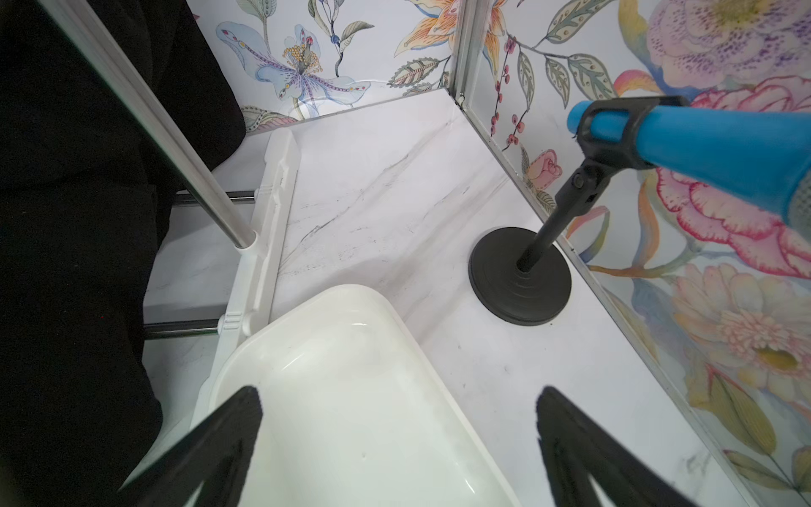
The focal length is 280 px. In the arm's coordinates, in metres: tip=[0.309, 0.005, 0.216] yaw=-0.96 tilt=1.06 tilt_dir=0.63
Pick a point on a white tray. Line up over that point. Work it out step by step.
White tray: at (367, 435)
Going straight down, the gripper lands at: (403, 432)
Offset right in the picture ≈ -0.033 m
Offset up in the picture ≈ -0.003 m
Picture right, in the arm's axes = (cos(yaw), sin(yaw)) = (cos(-0.96), sin(-0.96)) = (0.574, -0.819)
Picture up, in the arm's axes = (-sin(yaw), cos(yaw)) = (0.819, 0.574)
Move = offset right × picture right + offset up × picture up = -0.033 × (0.574, -0.819) + (-0.003) × (0.819, 0.574) = (-0.021, 0.025) m
New position = tip + move = (0.309, 0.005) + (-0.021, 0.025) = (0.288, 0.030) m
Distance to move = √((-0.021)² + 0.025²) = 0.033 m
Lined up before the move (within 0.02 m)? 0.033 ≥ 0.02, so no
